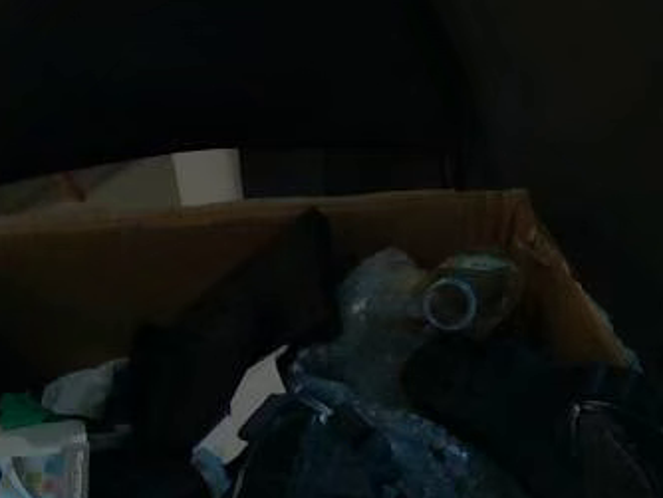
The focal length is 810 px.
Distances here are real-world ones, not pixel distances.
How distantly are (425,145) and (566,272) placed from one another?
0.743ft

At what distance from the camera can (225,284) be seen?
0.626 m

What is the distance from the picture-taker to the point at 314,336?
51.2 centimetres

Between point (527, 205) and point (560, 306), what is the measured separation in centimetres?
10.1

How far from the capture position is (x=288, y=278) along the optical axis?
1.836 ft

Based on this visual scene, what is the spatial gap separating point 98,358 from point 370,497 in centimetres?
36.3

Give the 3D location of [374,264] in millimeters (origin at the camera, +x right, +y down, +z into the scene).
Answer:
(31, 12, 587)

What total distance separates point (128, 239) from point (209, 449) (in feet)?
0.661

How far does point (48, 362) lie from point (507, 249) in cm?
38.5

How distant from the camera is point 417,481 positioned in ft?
1.512

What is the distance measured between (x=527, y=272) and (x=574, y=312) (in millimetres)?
68

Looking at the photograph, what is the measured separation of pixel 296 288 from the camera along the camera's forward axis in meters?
0.548

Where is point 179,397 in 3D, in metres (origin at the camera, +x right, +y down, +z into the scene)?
(-0.098, 0.097, 0.531)

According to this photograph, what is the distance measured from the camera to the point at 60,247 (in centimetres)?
62.6

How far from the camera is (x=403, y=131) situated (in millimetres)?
743

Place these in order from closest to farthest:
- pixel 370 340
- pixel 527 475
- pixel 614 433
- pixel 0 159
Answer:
1. pixel 614 433
2. pixel 527 475
3. pixel 370 340
4. pixel 0 159

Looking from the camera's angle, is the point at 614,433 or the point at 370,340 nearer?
the point at 614,433

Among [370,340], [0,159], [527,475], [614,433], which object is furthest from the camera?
[0,159]

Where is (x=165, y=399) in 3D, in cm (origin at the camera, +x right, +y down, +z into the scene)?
(-10.8, 9.9, 53.7)

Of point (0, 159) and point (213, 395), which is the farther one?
point (0, 159)

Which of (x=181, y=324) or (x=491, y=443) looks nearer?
(x=491, y=443)

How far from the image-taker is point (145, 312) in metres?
0.668

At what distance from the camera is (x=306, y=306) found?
528mm
